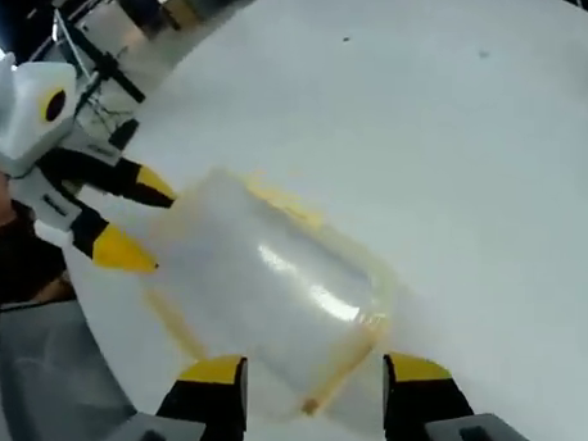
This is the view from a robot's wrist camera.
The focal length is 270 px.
Input: What distance is the container at <263, 285> from the camera at? (Unit: centimetres) Digits only.
Output: 23.2
Input: Out of the table at <475, 169> and the surface at <181, 382>, which is closer in?
Output: surface at <181, 382>
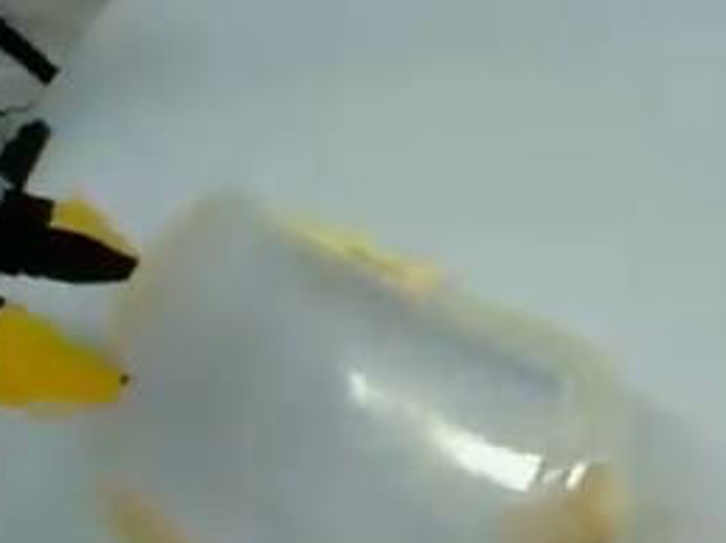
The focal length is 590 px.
Input: What distance is the surface at <628, 527> from the camera at? (Unit: centimetres) Digits only.
Output: 16.2
Input: Out of the surface at <640, 136> and the surface at <673, 279>, which is closer in?
Output: surface at <673, 279>
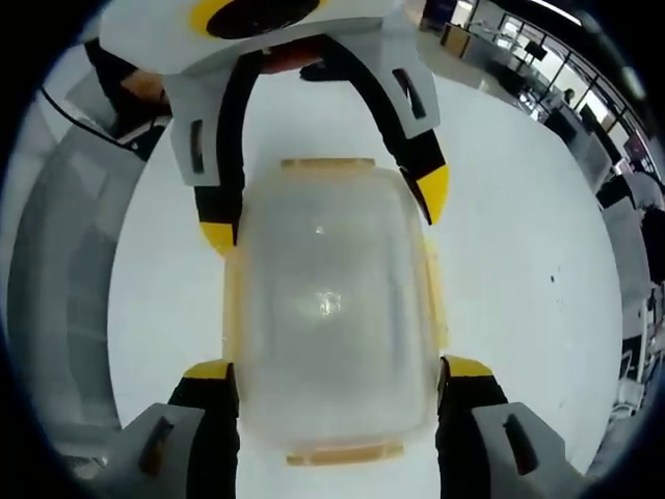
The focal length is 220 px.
Input: What distance is the container at <327, 301> from the camera at? (Unit: centimetres) Digits only.
Output: 13.8
Input: Out of the surface at <343, 84> and the lid at <322, 281>, which is closer in?
Output: lid at <322, 281>
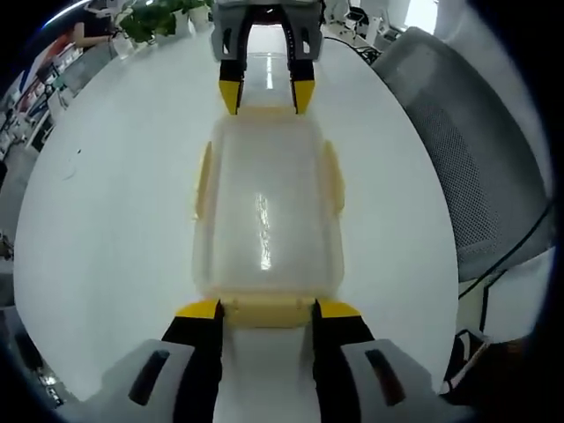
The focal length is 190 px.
Input: What distance is the smooth white worktop at <123, 194> from the camera at? (Unit: centimetres) Digits only.
Output: 16.8
Input: Out of the surface at <427, 270> and the surface at <259, 77>, which is closer in?
Output: surface at <427, 270>
